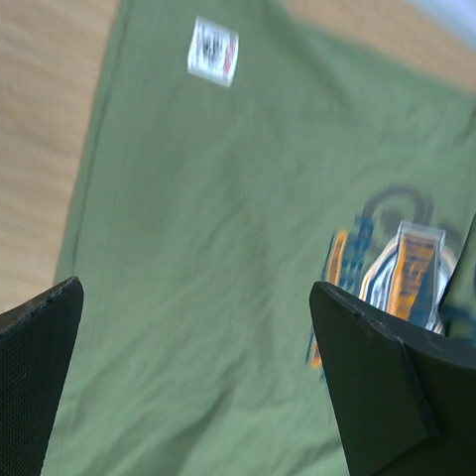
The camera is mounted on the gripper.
> Based on the photo, is the white label too wide to grip with fingers that open to 0.03 metres? (yes/no)
yes
> i want the green cloth at [217, 190] where the white label at [212, 57] is. how far left/right, up/down and forward/back in camera terms?
0.004 metres left; 0.114 metres up; 0.012 metres back
